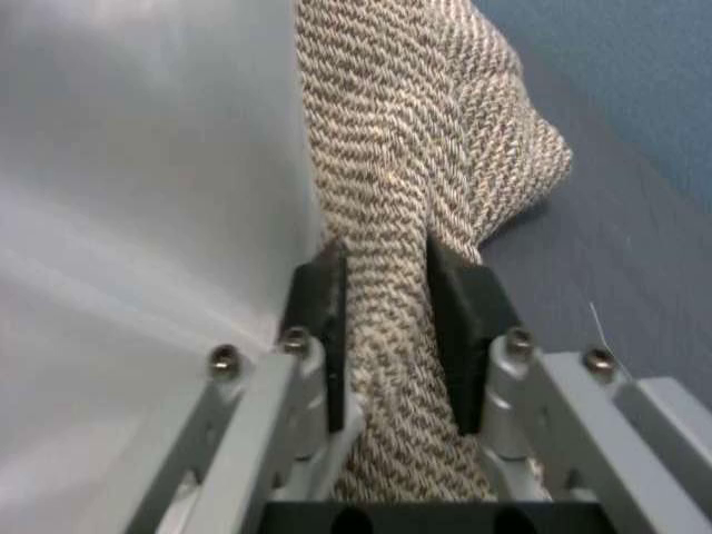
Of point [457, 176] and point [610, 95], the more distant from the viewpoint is point [610, 95].
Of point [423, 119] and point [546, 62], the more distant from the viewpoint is point [546, 62].
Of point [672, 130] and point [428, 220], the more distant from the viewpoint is point [672, 130].
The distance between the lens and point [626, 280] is 0.233m.
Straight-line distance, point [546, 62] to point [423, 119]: 0.259m.
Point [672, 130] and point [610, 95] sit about 0.051m from each other.
